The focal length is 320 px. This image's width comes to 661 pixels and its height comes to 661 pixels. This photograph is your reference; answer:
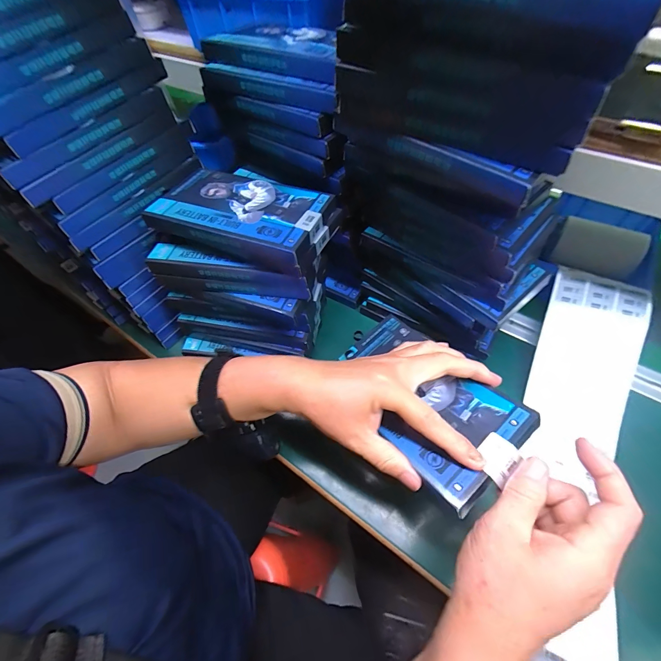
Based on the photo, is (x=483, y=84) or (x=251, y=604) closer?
(x=483, y=84)

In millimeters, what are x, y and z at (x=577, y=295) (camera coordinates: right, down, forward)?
(295, -41, 385)

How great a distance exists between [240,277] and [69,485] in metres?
0.215

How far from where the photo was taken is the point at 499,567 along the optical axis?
0.184m

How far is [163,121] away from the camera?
1.110ft

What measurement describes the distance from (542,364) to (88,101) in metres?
0.525

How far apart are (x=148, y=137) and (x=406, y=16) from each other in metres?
0.274

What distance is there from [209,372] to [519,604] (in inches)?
10.53

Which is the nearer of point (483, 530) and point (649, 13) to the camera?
point (649, 13)

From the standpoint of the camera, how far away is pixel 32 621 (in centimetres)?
17.5

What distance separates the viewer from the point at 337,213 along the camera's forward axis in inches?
13.37

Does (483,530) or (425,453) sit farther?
(425,453)

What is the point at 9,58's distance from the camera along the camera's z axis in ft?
0.789

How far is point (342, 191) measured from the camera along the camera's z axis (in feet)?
1.154

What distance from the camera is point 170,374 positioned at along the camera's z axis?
0.304 m

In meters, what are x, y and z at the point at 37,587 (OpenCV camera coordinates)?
(-0.163, 0.143, 0.180)

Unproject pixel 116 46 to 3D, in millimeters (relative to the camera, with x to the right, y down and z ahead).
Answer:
(-188, -250, 284)

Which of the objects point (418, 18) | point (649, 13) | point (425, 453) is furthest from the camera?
point (425, 453)

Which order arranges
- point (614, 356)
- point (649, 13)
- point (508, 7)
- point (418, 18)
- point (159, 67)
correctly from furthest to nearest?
point (614, 356)
point (159, 67)
point (418, 18)
point (508, 7)
point (649, 13)

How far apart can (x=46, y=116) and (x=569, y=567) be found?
1.589 ft

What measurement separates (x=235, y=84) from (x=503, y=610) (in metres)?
0.467

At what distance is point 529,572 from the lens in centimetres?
17.8

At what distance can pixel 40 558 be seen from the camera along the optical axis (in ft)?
0.604
